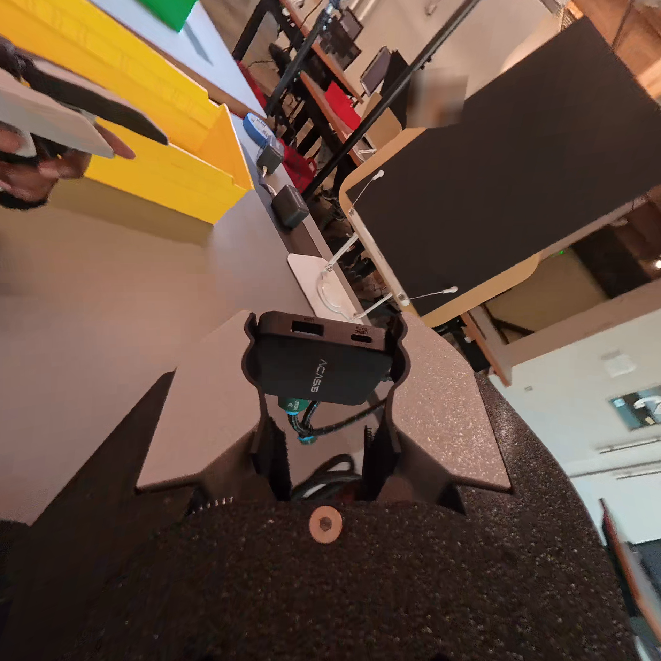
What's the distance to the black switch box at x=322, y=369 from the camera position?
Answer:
It's roughly 12.9 centimetres from the lens.
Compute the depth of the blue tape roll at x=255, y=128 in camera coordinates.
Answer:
That's 74.8 centimetres.
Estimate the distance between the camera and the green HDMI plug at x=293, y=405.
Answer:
Looks like 15.7 centimetres.
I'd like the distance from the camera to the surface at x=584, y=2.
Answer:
About 323.0 centimetres.
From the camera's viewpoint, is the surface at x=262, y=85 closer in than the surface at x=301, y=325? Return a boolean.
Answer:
false
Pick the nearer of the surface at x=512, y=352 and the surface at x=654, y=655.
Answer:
That would be the surface at x=654, y=655.
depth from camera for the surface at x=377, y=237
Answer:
The depth is 53.1 centimetres.
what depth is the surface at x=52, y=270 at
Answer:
I'd estimate 27.8 centimetres.
